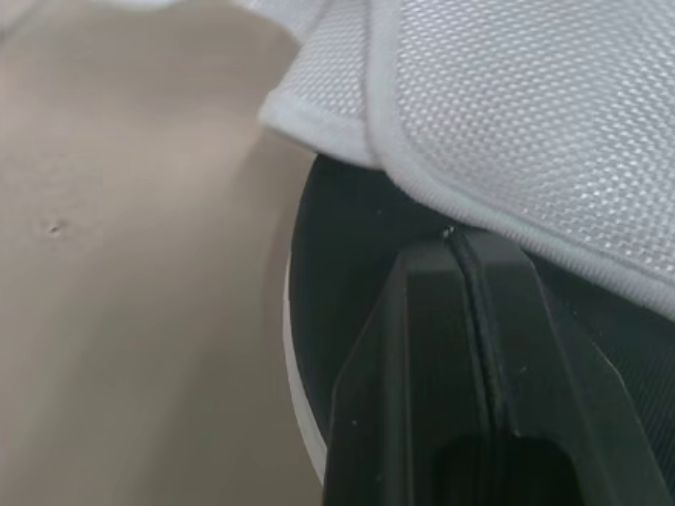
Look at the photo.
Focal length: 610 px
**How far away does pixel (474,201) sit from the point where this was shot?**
Roughly 92 millimetres.

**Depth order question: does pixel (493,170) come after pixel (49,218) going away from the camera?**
No.

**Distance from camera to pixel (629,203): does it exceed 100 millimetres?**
No.

